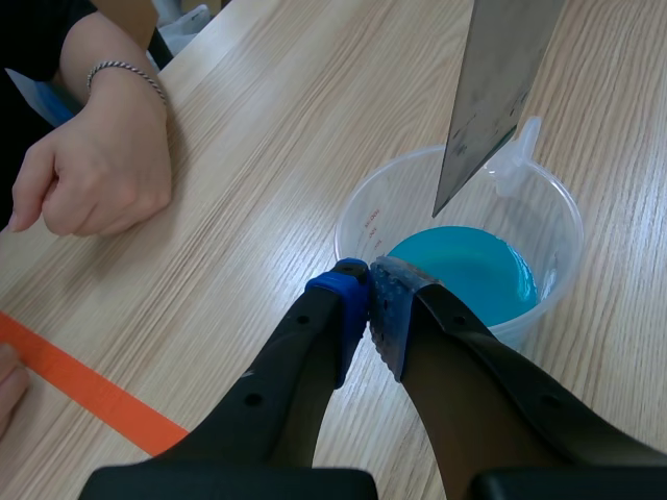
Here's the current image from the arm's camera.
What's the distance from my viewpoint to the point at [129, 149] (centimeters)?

30.3

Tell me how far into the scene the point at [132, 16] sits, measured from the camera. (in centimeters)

135.5

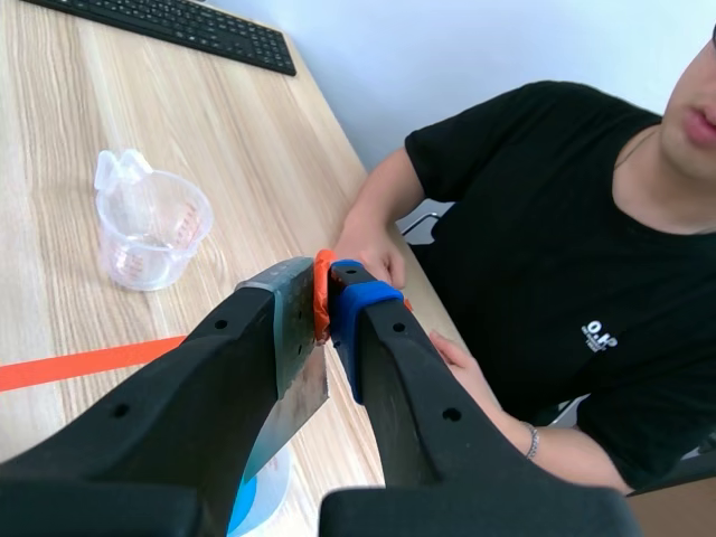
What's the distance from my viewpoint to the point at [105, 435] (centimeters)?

5.8

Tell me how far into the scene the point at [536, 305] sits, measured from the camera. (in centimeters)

57.7

